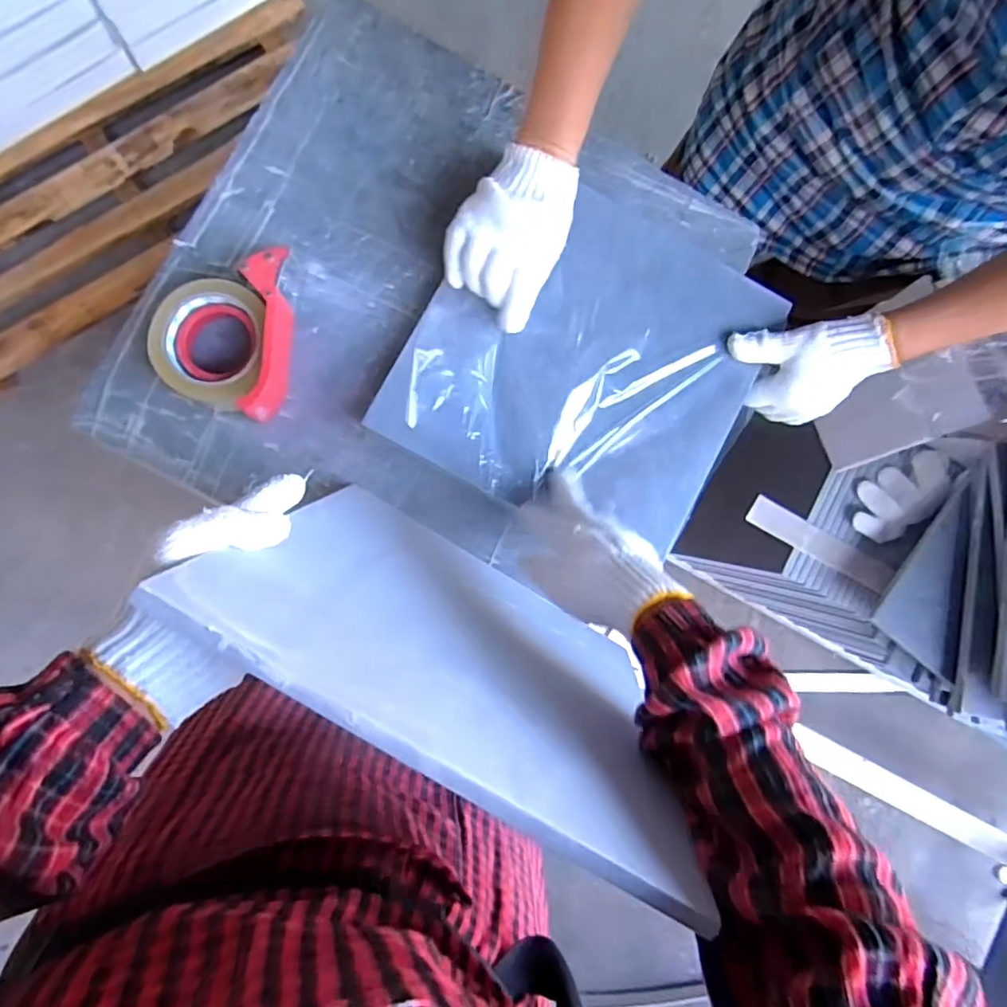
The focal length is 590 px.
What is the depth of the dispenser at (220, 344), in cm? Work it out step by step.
Edges: (265, 248), (264, 421)
Actual span ≈ 15.4 cm
Span in pixels = √((265 − 264)² + (421 − 248)²) = 173 px
Depth = focal length × actual span ÷ span in pixels = 590 × 15.4 ÷ 173 = 52.5 cm
